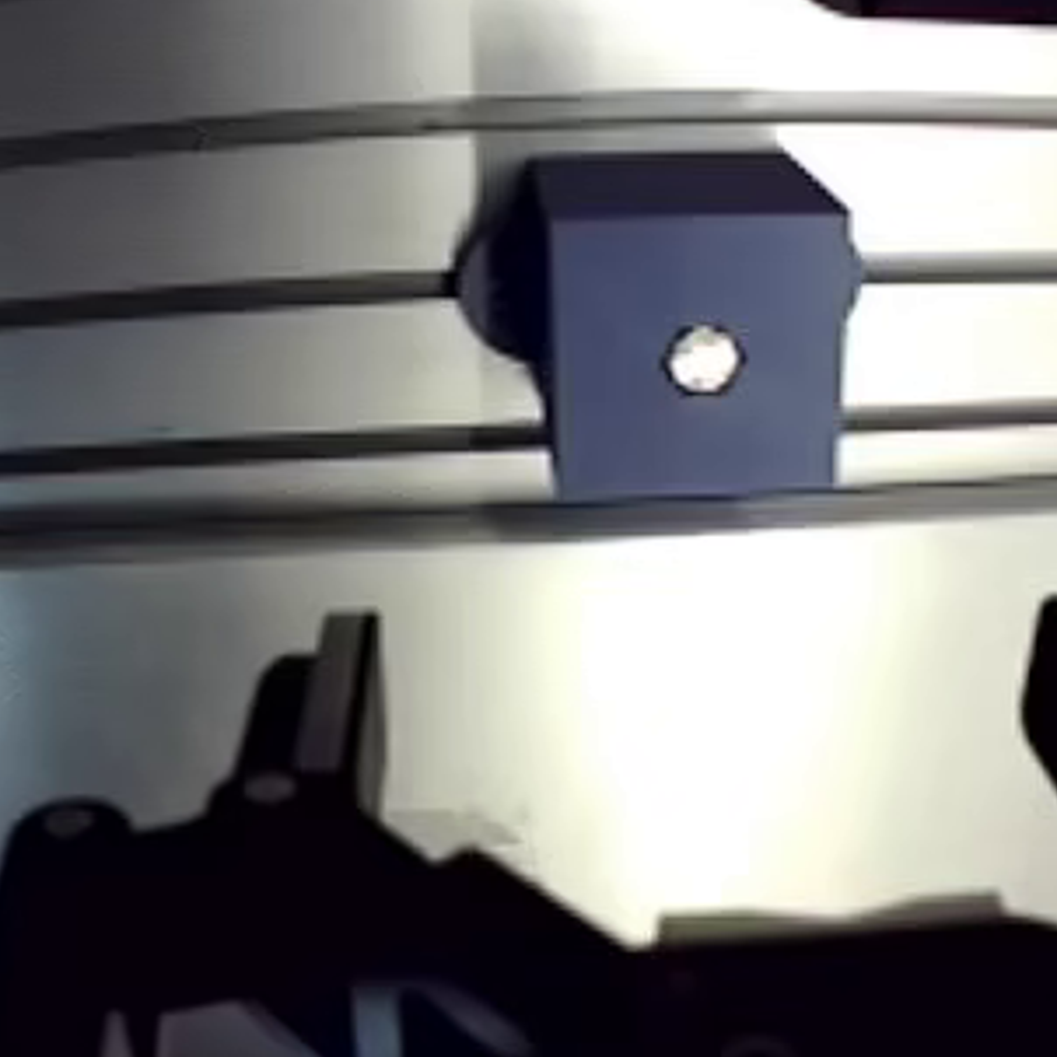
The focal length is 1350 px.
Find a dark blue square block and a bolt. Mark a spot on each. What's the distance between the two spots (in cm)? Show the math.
Dark blue square block: pixel (691, 239), depth ≈ 31.6 cm
Bolt: pixel (701, 362), depth ≈ 32.8 cm
Gap across the image ≈ 2.9 cm
Depth gap = 32.8 − 31.6 = 1.2 cm
Distance = √(gap across the image² + depth gap²) = √(2.9² + 1.2²) = 3.1 cm
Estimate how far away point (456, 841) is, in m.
0.47
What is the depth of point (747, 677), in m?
0.45
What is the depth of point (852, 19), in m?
0.35
